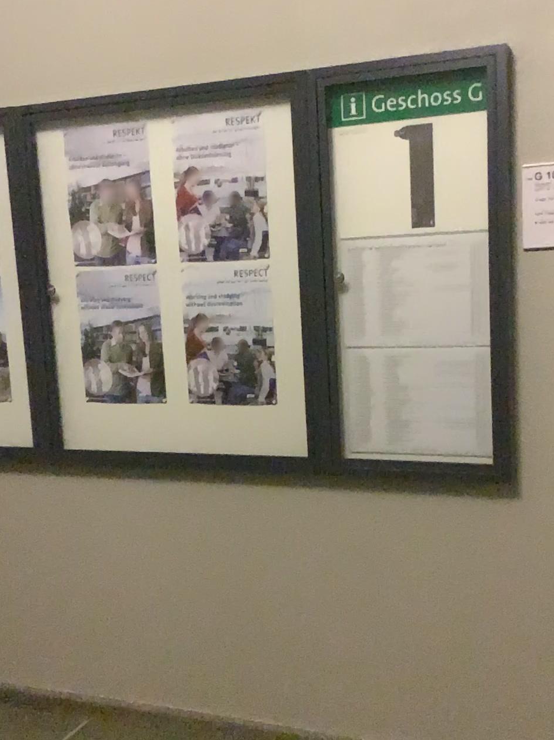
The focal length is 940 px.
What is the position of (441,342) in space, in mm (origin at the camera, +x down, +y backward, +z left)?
(-75, -2547, -451)

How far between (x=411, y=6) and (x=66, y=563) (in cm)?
205

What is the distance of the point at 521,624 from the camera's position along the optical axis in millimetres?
2563

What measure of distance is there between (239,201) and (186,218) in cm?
18

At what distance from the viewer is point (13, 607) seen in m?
3.28

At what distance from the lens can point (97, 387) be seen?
9.84 feet

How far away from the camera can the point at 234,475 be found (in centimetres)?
286

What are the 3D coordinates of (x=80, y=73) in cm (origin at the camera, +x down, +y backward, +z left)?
(-91, -288, 60)

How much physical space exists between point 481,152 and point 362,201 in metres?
0.35

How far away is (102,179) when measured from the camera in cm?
289

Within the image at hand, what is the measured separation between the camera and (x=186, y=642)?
9.89ft

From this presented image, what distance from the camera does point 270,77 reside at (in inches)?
103

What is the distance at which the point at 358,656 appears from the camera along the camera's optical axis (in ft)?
9.10

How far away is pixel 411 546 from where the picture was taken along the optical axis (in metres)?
2.67

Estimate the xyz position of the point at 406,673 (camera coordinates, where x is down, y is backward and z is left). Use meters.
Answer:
(0.88, -2.72, -0.38)

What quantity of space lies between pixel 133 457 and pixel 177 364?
1.13 feet

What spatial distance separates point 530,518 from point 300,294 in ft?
2.88

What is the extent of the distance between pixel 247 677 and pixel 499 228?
1.58 meters
